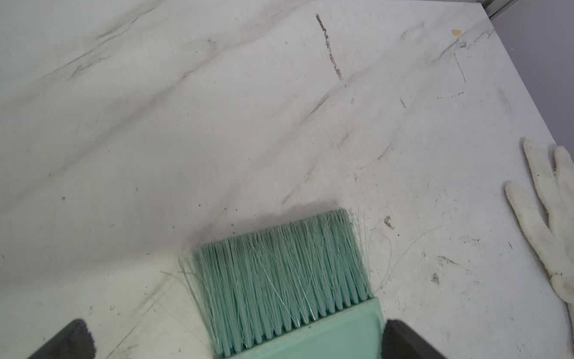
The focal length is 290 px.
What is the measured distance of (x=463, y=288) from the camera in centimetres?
27.3

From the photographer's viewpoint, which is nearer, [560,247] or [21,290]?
[21,290]

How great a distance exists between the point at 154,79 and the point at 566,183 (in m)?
0.443

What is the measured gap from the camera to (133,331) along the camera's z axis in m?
0.158

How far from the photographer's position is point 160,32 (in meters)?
0.218

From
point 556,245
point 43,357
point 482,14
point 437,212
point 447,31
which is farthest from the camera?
point 482,14

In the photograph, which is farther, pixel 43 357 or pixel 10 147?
pixel 10 147

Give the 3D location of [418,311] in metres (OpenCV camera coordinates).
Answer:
(0.098, 0.095, 0.247)

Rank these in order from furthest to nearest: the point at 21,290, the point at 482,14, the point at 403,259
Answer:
the point at 482,14 > the point at 403,259 > the point at 21,290

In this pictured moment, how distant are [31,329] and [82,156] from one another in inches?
3.73

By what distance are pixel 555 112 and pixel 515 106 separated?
4.62 inches

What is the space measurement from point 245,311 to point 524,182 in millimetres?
331

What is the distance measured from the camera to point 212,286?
6.86 inches

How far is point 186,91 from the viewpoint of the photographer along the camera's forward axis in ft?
0.701

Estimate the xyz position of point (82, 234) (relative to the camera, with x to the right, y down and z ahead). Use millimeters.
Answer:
(-123, 31, 158)

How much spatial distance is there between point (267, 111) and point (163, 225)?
0.119 meters

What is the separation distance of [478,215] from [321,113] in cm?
17.6

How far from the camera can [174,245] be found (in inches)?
7.12

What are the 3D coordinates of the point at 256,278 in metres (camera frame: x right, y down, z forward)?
(-0.021, 0.060, 0.189)

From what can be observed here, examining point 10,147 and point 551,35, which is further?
point 551,35

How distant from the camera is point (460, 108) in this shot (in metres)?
0.348

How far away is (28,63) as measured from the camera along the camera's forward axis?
0.553 feet

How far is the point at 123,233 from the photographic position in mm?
169
